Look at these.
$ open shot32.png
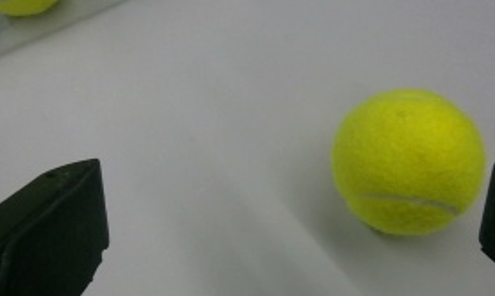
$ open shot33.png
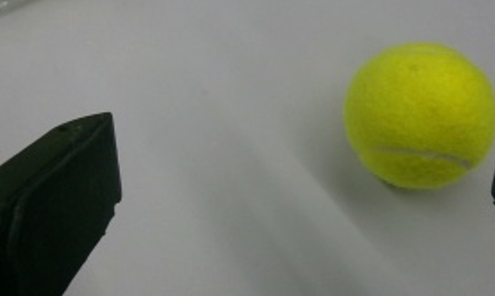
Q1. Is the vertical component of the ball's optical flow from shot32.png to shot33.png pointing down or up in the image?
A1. up

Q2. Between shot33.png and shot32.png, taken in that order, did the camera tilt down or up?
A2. up

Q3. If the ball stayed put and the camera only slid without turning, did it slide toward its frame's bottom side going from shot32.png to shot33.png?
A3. yes

